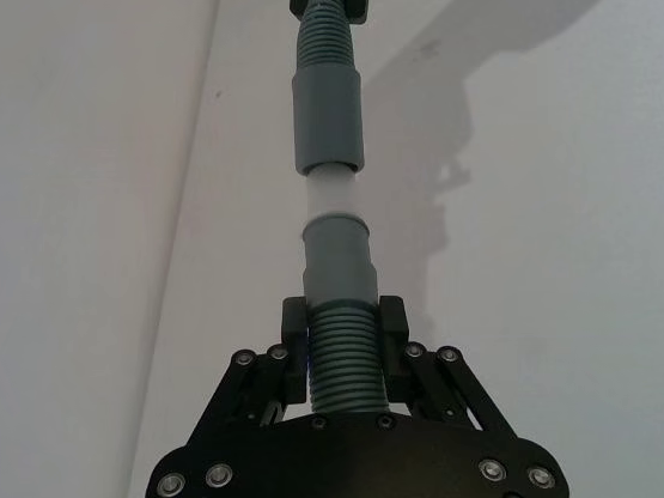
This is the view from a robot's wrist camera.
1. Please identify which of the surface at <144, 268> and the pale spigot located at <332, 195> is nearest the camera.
The pale spigot located at <332, 195>.
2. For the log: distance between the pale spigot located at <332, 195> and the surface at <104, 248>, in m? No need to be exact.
Approximately 0.34m.
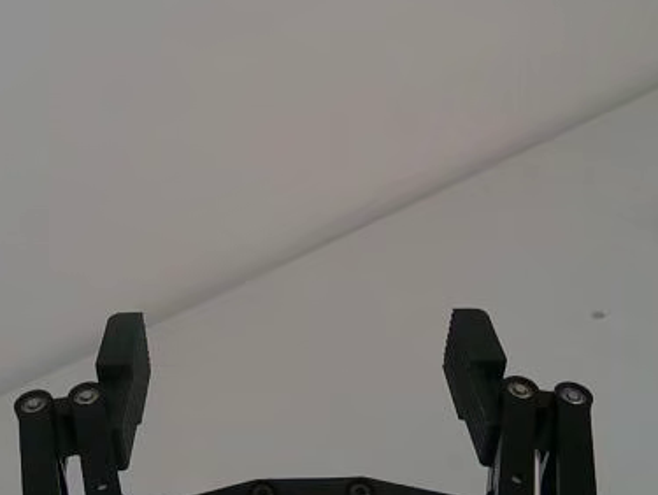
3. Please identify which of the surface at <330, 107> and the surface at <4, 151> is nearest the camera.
The surface at <4, 151>.
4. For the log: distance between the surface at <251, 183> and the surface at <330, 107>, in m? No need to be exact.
Approximately 0.07m.
